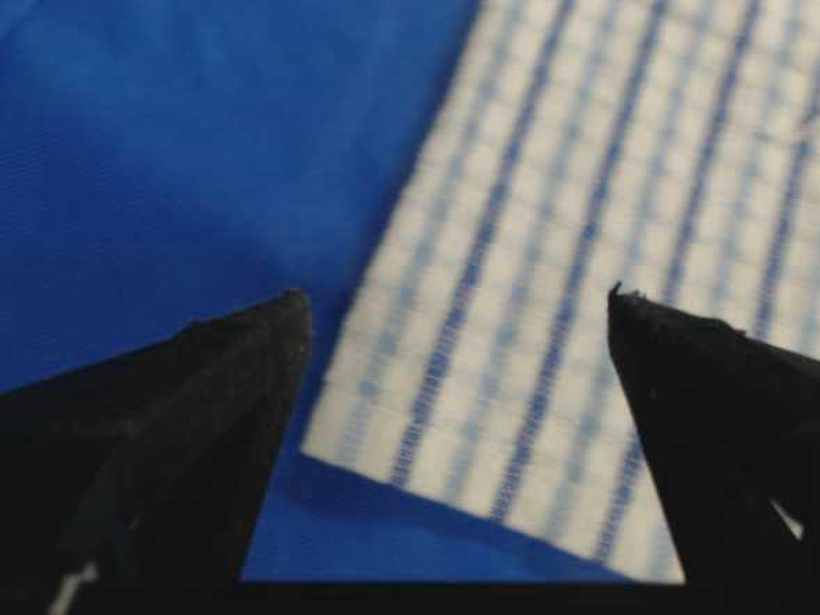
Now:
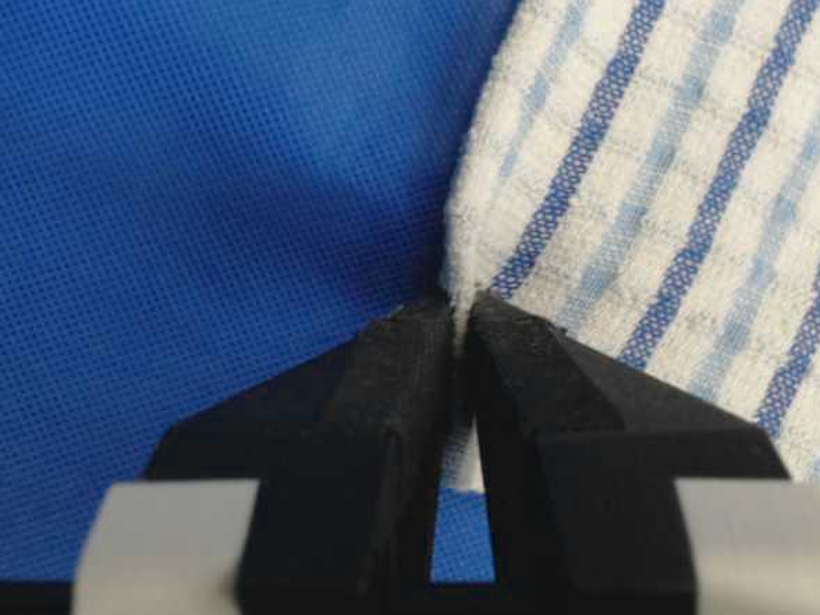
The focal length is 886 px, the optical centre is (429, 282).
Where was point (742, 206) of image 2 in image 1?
[591, 287]
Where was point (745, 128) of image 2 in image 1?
[585, 237]
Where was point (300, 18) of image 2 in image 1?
[283, 182]
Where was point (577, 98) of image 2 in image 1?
[470, 221]
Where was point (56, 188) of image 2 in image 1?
[116, 298]
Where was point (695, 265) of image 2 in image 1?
[563, 326]
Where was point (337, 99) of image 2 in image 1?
[310, 231]
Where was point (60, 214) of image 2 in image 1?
[119, 315]
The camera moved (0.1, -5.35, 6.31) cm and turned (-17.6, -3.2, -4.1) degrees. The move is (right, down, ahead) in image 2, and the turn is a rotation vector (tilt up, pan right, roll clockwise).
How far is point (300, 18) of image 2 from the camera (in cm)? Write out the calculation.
In image 1: (283, 182)
Lens distortion: small
With the camera's turn undone = (283, 182) rotated by (17.6, 3.2, 4.1) degrees = (341, -121)
Disparity in y = -121 - 18 = -139 px
Pixels from centre = -121 - 282 = -403 px
Depth = (focal length * move down - pixels from centre * move ahead) / disparity = (886 * (-5.35) - (-403) * 6.31) / (-139) = (-4740.1 - (-2542.93)) / (-139) = -2197.17 / (-139) = 15.8 cm
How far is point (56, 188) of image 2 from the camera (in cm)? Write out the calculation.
In image 1: (116, 298)
Lens distortion: small
With the camera's turn undone = (116, 298) rotated by (17.6, 3.2, 4.1) degrees = (167, -1)
Disparity in y = -1 - 188 = -189 px
Pixels from centre = -1 - 282 = -283 px
Depth = (focal length * move down - pixels from centre * move ahead) / disparity = (886 * (-5.35) - (-283) * 6.31) / (-189) = (-4740.1 - (-1785.73)) / (-189) = -2954.37 / (-189) = 15.6 cm
